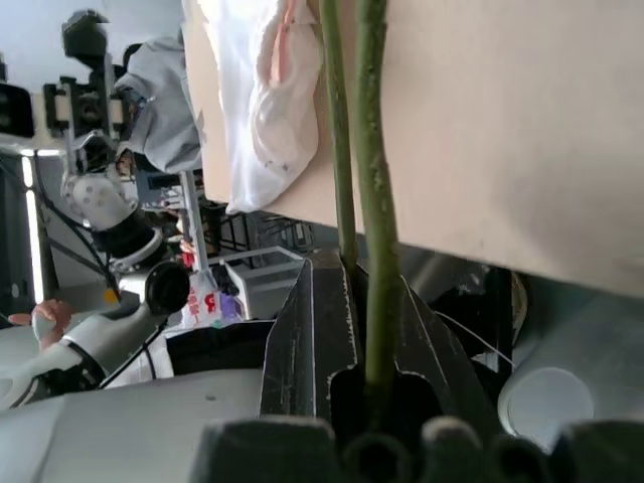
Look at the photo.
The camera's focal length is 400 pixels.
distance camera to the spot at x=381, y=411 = 6 centimeters.
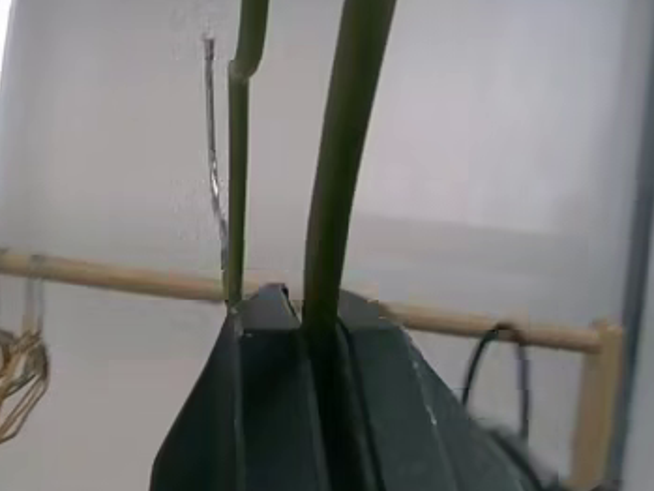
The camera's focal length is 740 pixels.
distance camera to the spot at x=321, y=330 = 8 centimeters.
